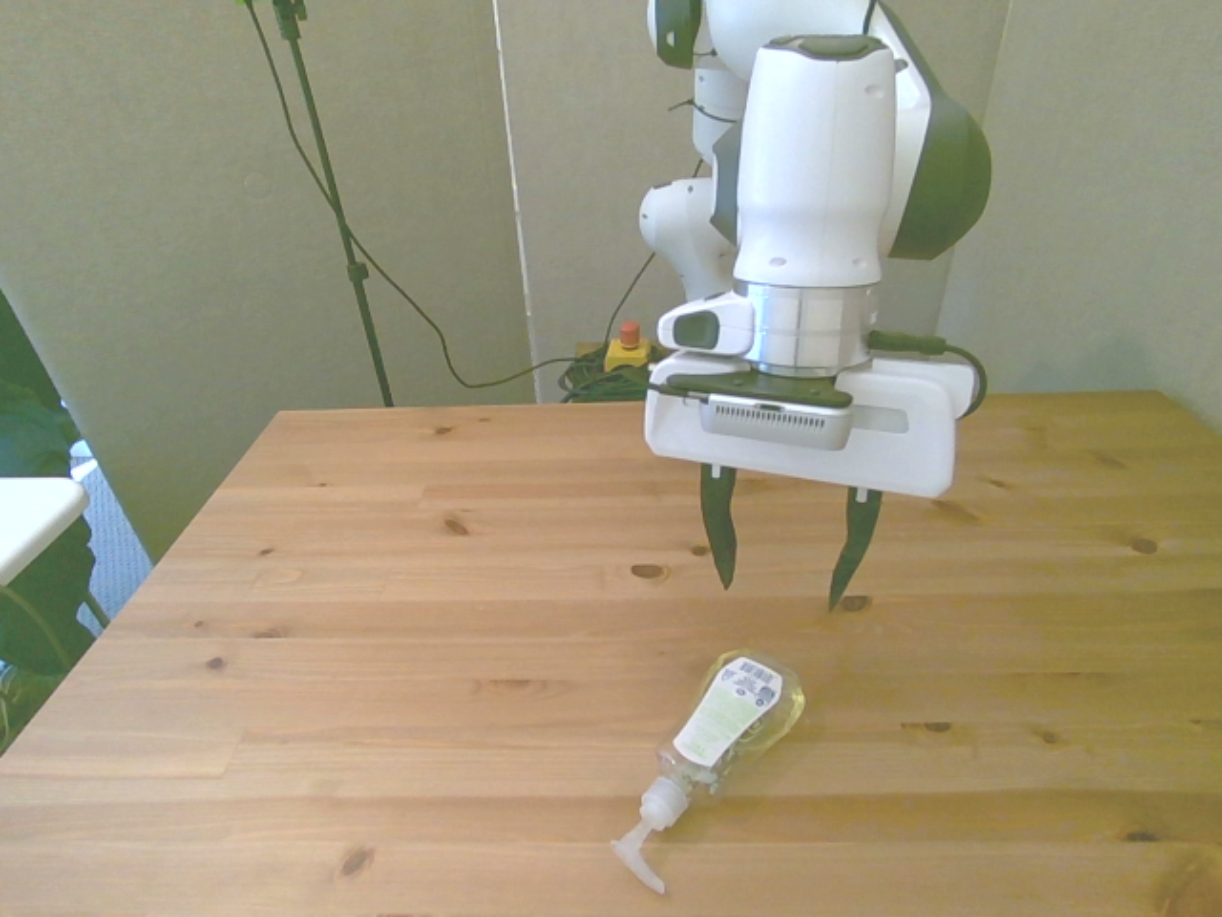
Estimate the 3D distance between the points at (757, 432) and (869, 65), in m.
0.213
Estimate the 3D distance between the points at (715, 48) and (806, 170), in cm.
31.3
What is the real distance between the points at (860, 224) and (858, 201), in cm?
1.3
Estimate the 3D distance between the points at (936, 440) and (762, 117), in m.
0.207
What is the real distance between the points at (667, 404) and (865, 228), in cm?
16.4
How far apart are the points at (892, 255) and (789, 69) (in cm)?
17.1
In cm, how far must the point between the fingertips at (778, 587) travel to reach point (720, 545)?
5.1
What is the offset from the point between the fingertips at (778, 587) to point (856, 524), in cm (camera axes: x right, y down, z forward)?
3.9, -4.9, -5.1
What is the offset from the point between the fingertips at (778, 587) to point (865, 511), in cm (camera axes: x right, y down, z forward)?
4.3, -5.8, -5.7
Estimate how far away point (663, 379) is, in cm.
49.6
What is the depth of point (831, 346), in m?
0.431
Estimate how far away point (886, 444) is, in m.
0.454
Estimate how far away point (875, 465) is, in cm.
46.1
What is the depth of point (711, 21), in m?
0.627
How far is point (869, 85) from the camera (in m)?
0.388
